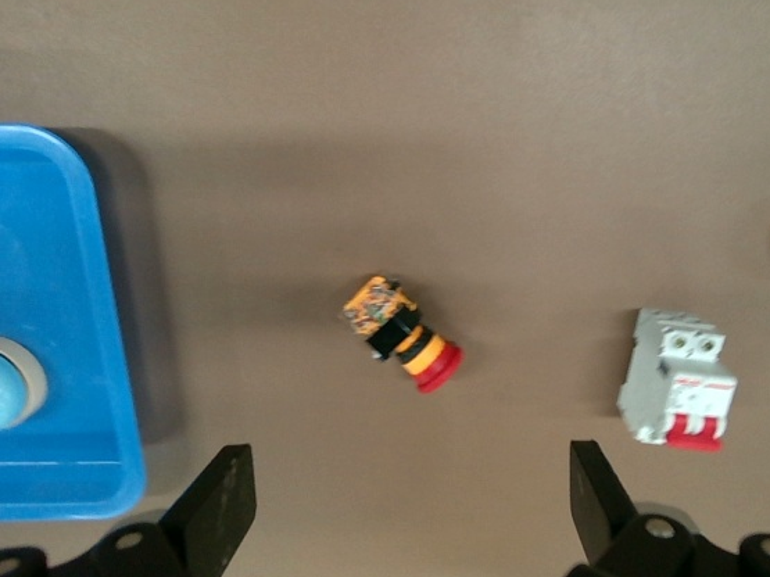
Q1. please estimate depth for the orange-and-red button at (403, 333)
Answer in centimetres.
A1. Around 33 cm.

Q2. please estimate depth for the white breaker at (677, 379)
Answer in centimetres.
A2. Around 30 cm.

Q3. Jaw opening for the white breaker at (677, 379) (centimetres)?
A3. It measures about 7 cm.

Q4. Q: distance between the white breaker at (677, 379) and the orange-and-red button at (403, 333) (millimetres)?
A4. The distance is about 161 mm.

